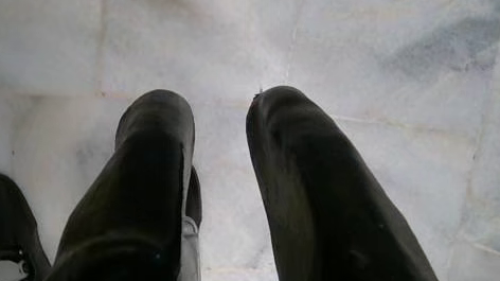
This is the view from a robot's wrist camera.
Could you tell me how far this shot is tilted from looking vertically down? around 10°
